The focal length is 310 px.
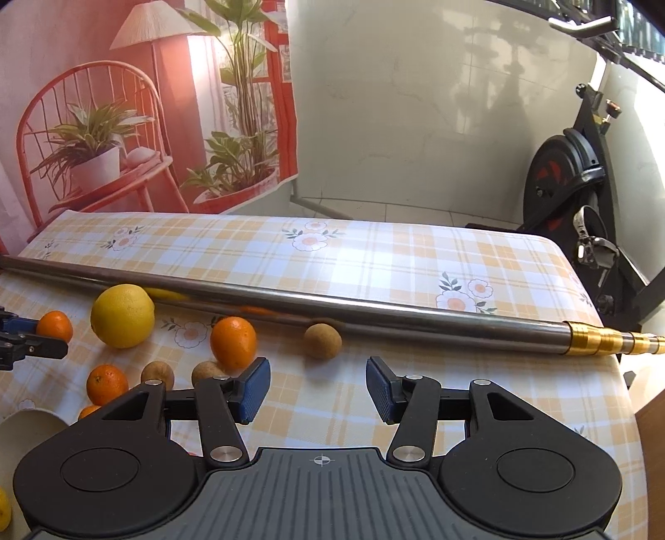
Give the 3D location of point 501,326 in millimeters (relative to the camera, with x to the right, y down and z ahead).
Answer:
(143, 28, 212)

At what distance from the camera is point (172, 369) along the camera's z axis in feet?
0.759

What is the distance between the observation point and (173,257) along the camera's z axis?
1.119 feet

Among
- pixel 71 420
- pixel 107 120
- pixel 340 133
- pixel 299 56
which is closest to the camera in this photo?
pixel 71 420

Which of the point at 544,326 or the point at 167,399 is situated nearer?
the point at 167,399

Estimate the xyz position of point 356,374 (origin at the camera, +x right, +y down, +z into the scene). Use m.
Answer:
(0.027, 0.062, 0.223)

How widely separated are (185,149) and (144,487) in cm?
93.6

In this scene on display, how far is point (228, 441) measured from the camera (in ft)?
0.202

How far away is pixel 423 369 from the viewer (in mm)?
221

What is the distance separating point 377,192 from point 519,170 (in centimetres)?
66.6

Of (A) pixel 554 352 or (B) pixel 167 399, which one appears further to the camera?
(A) pixel 554 352

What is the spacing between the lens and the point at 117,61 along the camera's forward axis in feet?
1.562

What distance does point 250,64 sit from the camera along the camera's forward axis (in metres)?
0.772

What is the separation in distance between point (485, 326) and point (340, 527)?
21.5 centimetres

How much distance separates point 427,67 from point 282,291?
1155 millimetres

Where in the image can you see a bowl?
(29,420)

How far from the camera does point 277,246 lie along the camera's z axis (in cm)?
34.5

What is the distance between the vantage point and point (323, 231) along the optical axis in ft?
1.194

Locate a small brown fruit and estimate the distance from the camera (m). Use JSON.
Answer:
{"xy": [322, 341], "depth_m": 0.222}
